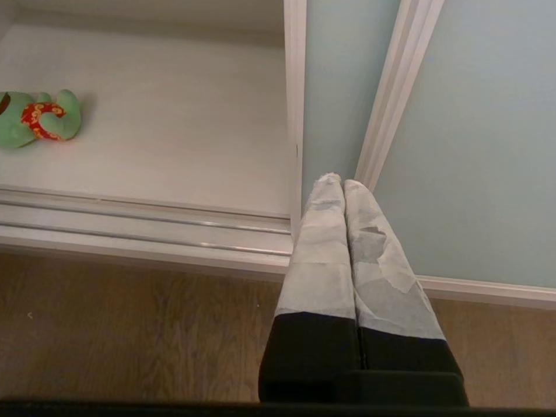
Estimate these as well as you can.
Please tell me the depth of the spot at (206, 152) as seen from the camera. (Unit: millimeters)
782
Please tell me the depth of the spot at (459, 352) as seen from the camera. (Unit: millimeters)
672
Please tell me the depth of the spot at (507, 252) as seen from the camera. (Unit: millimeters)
507
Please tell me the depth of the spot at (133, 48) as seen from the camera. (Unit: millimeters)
916
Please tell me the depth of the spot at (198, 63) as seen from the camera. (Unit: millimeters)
889
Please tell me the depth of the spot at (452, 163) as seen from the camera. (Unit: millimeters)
346
